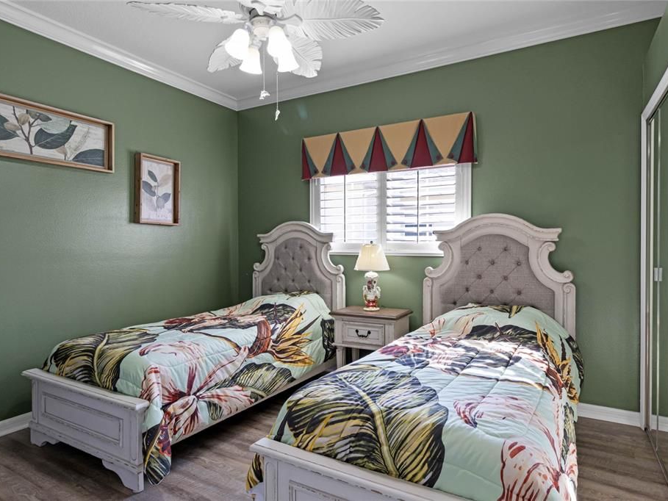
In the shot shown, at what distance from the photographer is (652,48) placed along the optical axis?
256 cm

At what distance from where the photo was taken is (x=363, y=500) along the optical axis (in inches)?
59.0

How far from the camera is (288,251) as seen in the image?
4216 mm

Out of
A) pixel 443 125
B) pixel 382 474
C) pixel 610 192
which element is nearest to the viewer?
pixel 382 474

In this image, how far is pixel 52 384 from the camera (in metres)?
2.58

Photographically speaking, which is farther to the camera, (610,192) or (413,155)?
(413,155)

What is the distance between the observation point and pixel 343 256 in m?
4.06

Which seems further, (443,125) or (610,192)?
(443,125)

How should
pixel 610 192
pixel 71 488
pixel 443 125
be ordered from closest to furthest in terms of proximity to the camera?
1. pixel 71 488
2. pixel 610 192
3. pixel 443 125

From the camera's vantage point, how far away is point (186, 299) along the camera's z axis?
421 cm

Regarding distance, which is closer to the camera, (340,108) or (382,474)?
(382,474)

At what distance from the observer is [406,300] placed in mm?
3724

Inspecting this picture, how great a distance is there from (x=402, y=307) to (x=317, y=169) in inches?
59.9

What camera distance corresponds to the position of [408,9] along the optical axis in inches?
114

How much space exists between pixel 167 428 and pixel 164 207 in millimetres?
2214

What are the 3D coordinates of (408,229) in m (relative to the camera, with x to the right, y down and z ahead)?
(0.64, -0.18, 3.71)

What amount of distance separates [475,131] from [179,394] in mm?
2798

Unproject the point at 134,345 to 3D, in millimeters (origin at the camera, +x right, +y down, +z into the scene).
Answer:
(-1174, 562, 2590)

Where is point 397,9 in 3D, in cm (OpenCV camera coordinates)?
(43, -163, 291)

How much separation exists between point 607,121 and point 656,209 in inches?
31.3

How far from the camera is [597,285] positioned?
2.95m

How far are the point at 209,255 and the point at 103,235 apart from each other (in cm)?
112

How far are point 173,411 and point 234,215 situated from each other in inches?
105
